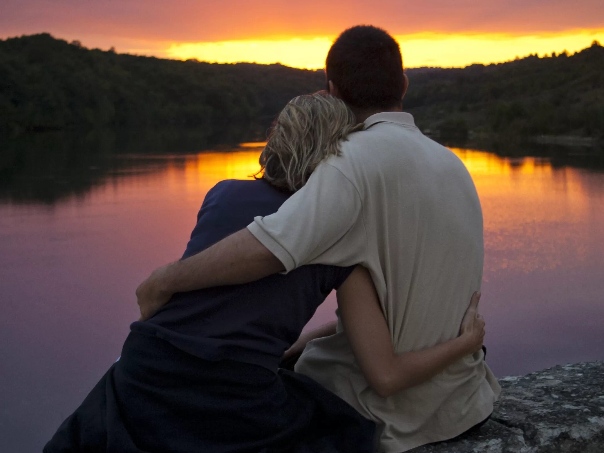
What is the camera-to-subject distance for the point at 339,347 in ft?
5.54

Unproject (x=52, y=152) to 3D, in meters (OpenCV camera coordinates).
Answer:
(-13.58, -4.04, 40.17)

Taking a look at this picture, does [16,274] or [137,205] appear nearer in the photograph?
[16,274]

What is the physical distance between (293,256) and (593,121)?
4612 cm

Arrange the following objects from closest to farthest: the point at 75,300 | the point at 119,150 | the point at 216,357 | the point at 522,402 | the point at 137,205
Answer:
the point at 216,357, the point at 522,402, the point at 75,300, the point at 137,205, the point at 119,150

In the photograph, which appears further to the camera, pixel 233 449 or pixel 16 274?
pixel 16 274

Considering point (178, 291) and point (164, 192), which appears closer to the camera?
point (178, 291)

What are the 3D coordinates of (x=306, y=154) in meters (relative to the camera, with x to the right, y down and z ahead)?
(0.01, -0.15, 1.50)

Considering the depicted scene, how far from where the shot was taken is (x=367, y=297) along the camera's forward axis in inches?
60.1

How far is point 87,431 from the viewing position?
1.56 m

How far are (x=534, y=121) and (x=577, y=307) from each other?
4092cm

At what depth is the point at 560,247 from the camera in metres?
15.6

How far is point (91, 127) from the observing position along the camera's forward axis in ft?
248

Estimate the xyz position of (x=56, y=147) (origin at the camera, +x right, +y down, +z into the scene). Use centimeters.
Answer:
(-1476, -476, 4451)

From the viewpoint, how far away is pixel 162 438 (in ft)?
4.97

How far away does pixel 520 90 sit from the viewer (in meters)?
64.6

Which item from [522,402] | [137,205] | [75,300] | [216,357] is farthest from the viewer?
[137,205]

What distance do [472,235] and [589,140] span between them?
147ft

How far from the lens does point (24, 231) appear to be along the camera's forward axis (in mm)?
16910

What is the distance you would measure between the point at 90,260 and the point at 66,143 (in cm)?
3731

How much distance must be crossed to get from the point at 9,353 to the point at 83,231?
793 cm

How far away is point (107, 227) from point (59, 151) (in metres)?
25.3

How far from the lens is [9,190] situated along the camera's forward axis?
78.2 ft
